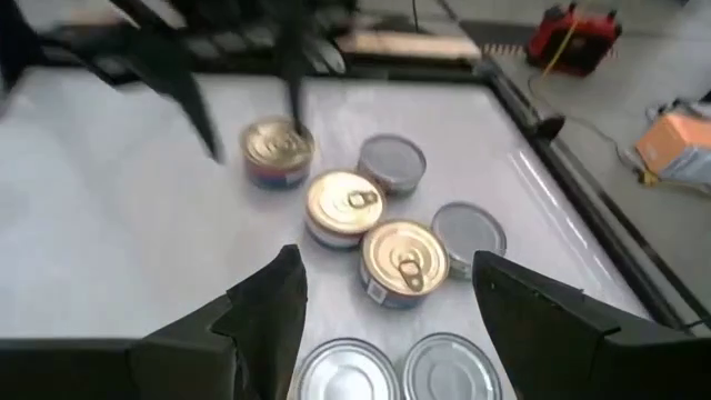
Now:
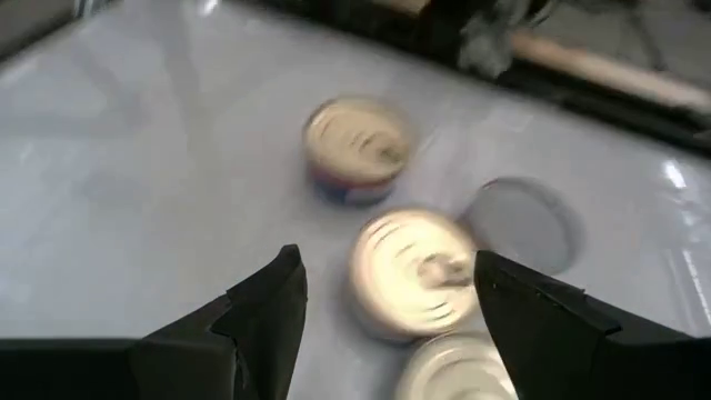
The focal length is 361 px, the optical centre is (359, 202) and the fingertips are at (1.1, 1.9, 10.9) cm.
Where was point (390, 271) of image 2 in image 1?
[333, 209]
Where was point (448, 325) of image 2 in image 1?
[374, 221]
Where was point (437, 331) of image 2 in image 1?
[369, 226]
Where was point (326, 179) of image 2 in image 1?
[266, 176]
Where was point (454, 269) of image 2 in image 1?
[366, 194]
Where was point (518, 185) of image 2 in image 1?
[383, 138]
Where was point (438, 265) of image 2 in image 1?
[358, 195]
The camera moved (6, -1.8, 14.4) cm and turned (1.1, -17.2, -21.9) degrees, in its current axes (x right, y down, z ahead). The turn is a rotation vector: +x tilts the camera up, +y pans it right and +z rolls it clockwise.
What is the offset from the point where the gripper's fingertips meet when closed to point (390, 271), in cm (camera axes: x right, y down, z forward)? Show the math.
Match in image 1: (333, 209)
Lens distortion: small
With the camera's turn undone = (333, 209) rotated by (-1.1, 17.2, 21.9) degrees = (438, 227)
Parallax in x = 438 - 390 = 48 px
Pixels from centre = 438 - 359 = 79 px
Depth = (focal length · move right - pixels from centre · move ahead) / parallax = (361 · 6 - 79 · 14.4) / 48 = (2166 - 1137.6) / 48 = 1028.4 / 48 = 21.4 cm
Right of the camera = (x - centre x) · depth / focal length = (390 - 359) · 21.4 / 361 = 1.8 cm
Down from the camera = (y - centre y) · depth / focal length = (271 - 202) · 21.4 / 361 = 4.1 cm
Offset = (right, down, depth) - fingertips = (1.8, 4.1, 21.4) - (1.1, 1.9, 10.9) = (0.7, 2.2, 10.5) cm
Between the fingers? no
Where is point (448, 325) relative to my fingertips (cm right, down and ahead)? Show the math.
Match in image 1: (374, 221)
Lens distortion: small
With the camera's turn undone = (374, 221) rotated by (-1.1, 17.2, 21.9) degrees = (474, 255)
Parallax in y = 255 - 325 = -70 px
Pixels from centre = 255 - 202 = 53 px
Depth = (focal length · move down - pixels from centre · move ahead) / parallax = (361 · (-1.8) - 53 · 14.4) / (-70) = (-649.8 - 763.2) / (-70) = -1413 / (-70) = 20.2 cm
Right of the camera = (x - centre x) · depth / focal length = (448 - 359) · 20.2 / 361 = 5.0 cm
Down from the camera = (y - centre y) · depth / focal length = (325 - 202) · 20.2 / 361 = 6.9 cm
Offset = (right, down, depth) - fingertips = (5.0, 6.9, 20.2) - (1.1, 1.9, 10.9) = (3.9, 5.0, 9.3) cm
Between the fingers? no
